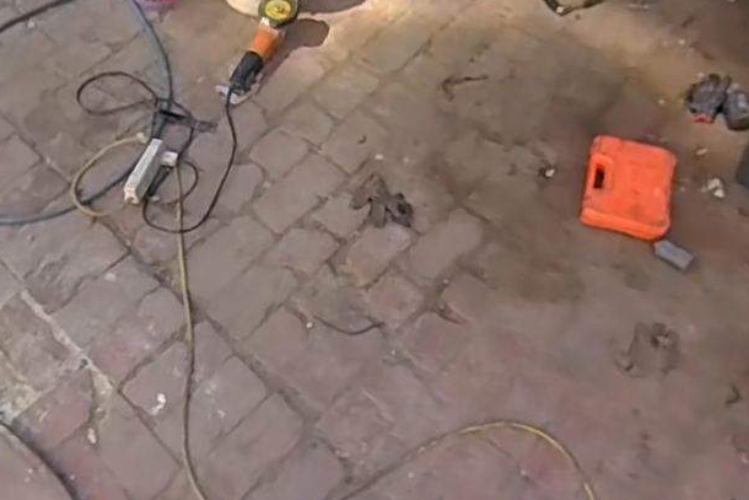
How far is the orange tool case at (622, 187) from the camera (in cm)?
167.3
